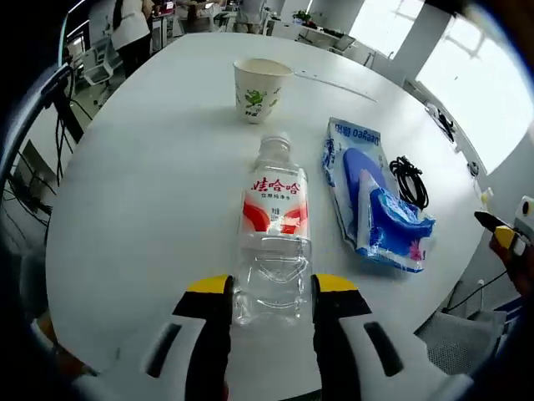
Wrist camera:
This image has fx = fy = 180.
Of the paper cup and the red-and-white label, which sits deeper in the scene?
The paper cup is deeper.
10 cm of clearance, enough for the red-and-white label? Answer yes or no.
Yes.
